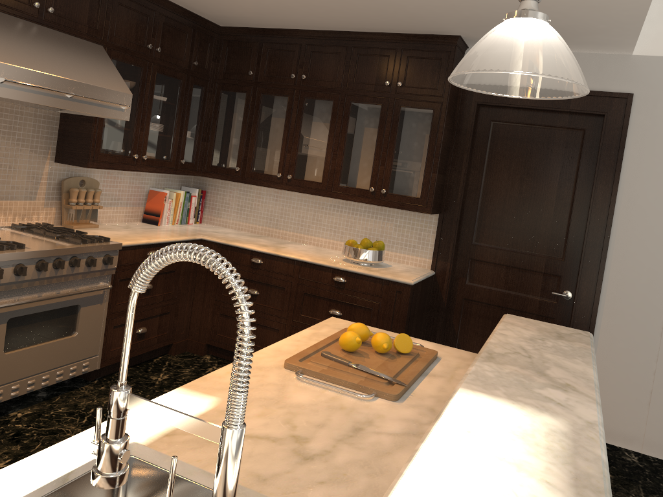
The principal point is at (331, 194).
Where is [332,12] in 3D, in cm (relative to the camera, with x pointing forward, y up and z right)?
(382, 122, 1)

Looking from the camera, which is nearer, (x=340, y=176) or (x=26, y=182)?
(x=26, y=182)

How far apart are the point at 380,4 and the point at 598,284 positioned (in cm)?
234

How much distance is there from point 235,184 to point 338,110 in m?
1.26

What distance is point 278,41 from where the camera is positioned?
4.52 meters

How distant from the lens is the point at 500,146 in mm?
4220

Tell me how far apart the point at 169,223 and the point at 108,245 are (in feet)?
4.13

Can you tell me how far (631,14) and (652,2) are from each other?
0.95 metres

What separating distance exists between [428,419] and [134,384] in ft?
8.77

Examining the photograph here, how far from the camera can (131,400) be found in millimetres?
763

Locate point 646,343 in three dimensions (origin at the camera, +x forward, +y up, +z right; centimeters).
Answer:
(375, -98, 206)

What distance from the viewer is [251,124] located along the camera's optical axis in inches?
181

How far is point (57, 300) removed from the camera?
10.6 ft

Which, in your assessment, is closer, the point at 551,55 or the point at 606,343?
the point at 551,55

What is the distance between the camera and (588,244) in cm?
388

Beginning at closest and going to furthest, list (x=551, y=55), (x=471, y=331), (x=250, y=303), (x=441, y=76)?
1. (x=250, y=303)
2. (x=551, y=55)
3. (x=441, y=76)
4. (x=471, y=331)

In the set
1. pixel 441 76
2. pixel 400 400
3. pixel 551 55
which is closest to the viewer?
pixel 551 55

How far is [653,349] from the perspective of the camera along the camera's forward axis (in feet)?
12.2

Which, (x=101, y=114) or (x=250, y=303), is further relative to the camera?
(x=101, y=114)

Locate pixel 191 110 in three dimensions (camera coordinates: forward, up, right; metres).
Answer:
(4.57, 0.67, -1.12)

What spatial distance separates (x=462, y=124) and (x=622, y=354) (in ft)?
6.24

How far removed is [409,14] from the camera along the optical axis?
3611 mm

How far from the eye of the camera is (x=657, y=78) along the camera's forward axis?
12.3 ft
